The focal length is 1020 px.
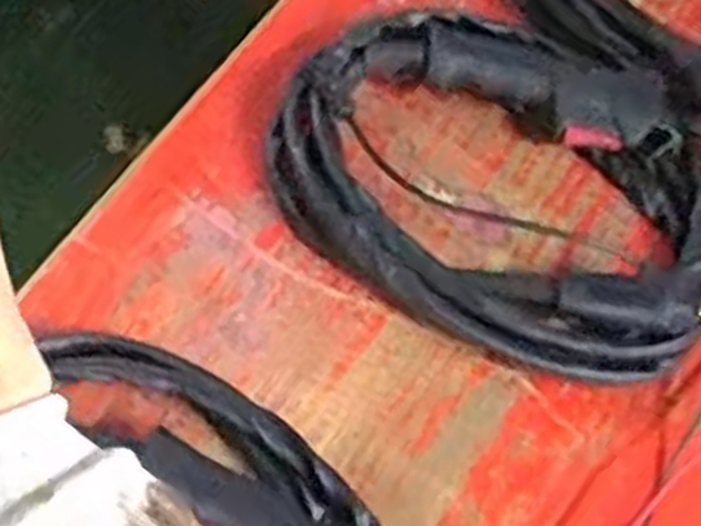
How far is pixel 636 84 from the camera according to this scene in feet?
2.292

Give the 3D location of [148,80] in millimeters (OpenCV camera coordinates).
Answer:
(-294, -263, 1468)

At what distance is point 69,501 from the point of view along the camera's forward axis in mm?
371

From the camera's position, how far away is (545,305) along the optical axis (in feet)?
2.070

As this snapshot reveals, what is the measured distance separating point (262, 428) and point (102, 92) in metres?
1.019

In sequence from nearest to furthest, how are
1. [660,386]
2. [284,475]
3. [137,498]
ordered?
[137,498]
[284,475]
[660,386]

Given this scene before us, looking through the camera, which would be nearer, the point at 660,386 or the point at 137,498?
the point at 137,498

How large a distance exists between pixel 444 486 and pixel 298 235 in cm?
17.8

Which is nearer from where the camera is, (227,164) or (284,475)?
(284,475)

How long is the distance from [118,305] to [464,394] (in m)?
0.217

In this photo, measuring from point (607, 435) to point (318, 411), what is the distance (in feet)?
0.567

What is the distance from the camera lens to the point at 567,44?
0.716 m

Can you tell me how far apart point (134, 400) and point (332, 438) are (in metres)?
0.119

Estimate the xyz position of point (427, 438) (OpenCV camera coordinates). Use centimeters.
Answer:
(4.5, 10.4, 60.8)

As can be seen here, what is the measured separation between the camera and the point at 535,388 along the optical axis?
62.7 centimetres

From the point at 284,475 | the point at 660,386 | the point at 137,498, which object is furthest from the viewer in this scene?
the point at 660,386

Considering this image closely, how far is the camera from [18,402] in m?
0.392

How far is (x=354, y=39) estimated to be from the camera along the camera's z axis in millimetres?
695

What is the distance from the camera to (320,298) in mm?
632

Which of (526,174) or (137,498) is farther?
(526,174)

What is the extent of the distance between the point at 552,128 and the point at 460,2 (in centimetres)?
12.0

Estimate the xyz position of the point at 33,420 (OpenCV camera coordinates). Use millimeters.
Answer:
(-126, 63, 393)

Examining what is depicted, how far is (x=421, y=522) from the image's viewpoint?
58.8 centimetres
